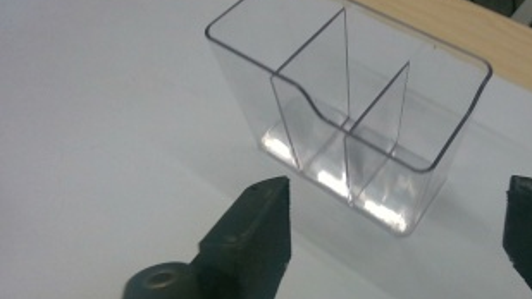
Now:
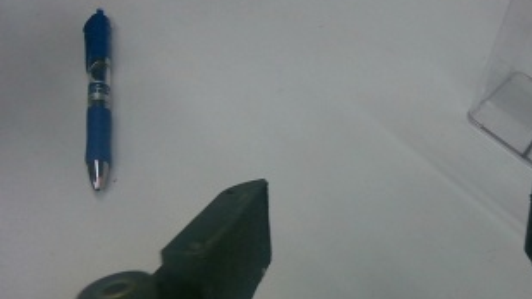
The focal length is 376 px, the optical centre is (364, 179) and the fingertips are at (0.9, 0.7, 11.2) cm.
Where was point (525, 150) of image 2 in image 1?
[304, 168]
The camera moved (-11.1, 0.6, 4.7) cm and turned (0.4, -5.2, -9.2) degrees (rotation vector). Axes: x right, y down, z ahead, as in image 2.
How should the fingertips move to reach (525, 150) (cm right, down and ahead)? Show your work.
In image 1: (304, 168)
Lens distortion: small
Without the rotation = (304, 168) rotated by (-0.4, 5.2, 9.2) degrees = (341, 164)
Shift in x = 341 - 525 = -184 px
Pixels from centre = 341 - 364 = -23 px
Depth = (focal length * move right - pixels from centre * move ahead) / shift = (376 * (-11.1) - (-23) * 4.7) / (-184) = (-4173.6 - (-108.1)) / (-184) = -4065.5 / (-184) = 22.1 cm
Right of the camera = (x - centre x) * depth / focal length = (525 - 364) * 22.1 / 376 = 9.5 cm
Down from the camera = (y - centre y) * depth / focal length = (150 - 179) * 22.1 / 376 = -1.7 cm
From the fingertips = (right, down, depth) - fingertips = (9.5, -1.7, 22.1) - (0.9, 0.7, 11.2) = (8.6, -2.4, 10.9) cm
Between the fingers? no
